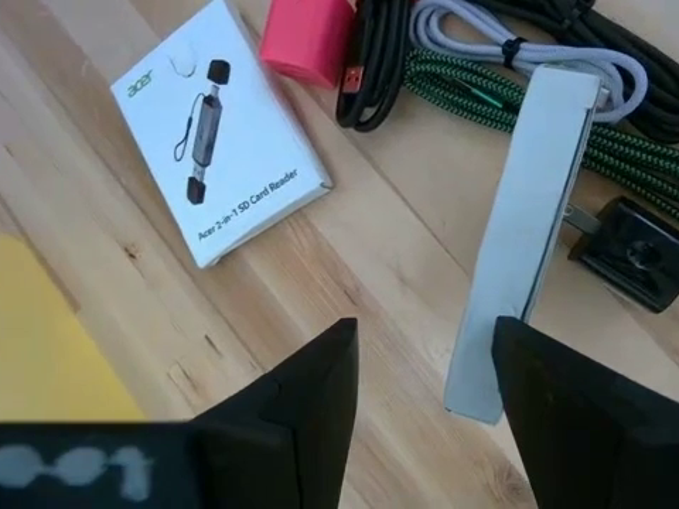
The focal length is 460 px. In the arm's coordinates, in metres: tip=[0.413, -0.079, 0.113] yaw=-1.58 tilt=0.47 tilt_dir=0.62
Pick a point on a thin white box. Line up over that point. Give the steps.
Thin white box: at (524, 241)
Where the gripper would land: (482, 304)
Offset right in the image ≈ 0.022 m
Offset up in the image ≈ 0.024 m
Image right, in the arm's axes = (cos(yaw), sin(yaw)) = (cos(-1.58), sin(-1.58)) = (-0.009, -1.000)
Image up, in the arm's axes = (-sin(yaw), cos(yaw)) = (1.000, -0.009)
Move = offset right * image right + offset up * image up = 0.022 * (-0.009, -1.000) + 0.024 * (1.000, -0.009) = (0.024, -0.022) m
New position = tip + move = (0.413, -0.079) + (0.024, -0.022) = (0.437, -0.101) m
Length of the move = sqrt(0.024^2 + (-0.022)^2) = 0.033 m
Already lined up (within 0.02 m)? 0.033 >= 0.02, so no
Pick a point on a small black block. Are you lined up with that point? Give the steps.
Small black block: at (638, 252)
Where the gripper would land: (482, 304)
Offset right in the image ≈ 0.063 m
Offset up in the image ≈ 0.024 m
Image right, in the arm's axes = (cos(yaw), sin(yaw)) = (cos(-1.58), sin(-1.58)) = (-0.009, -1.000)
Image up, in the arm's axes = (-sin(yaw), cos(yaw)) = (1.000, -0.009)
Move = offset right * image right + offset up * image up = 0.063 * (-0.009, -1.000) + 0.024 * (1.000, -0.009) = (0.023, -0.063) m
New position = tip + move = (0.413, -0.079) + (0.023, -0.063) = (0.436, -0.142) m
Length of the move = sqrt(0.023^2 + (-0.063)^2) = 0.067 m
Lined up (within 0.02 m)? 0.067 >= 0.02, so no
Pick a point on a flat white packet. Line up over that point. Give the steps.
Flat white packet: at (221, 132)
Where the gripper would land: (482, 304)
Offset right in the image ≈ -0.132 m
Offset up in the image ≈ 0.090 m
Image right, in the arm's axes = (cos(yaw), sin(yaw)) = (cos(-1.58), sin(-1.58)) = (-0.009, -1.000)
Image up, in the arm's axes = (-sin(yaw), cos(yaw)) = (1.000, -0.009)
Move = offset right * image right + offset up * image up = -0.132 * (-0.009, -1.000) + 0.090 * (1.000, -0.009) = (0.091, 0.131) m
New position = tip + move = (0.413, -0.079) + (0.091, 0.131) = (0.504, 0.052) m
Length of the move = sqrt(0.091^2 + 0.131^2) = 0.160 m
Already lined up (within 0.02 m)? 0.160 >= 0.02, so no
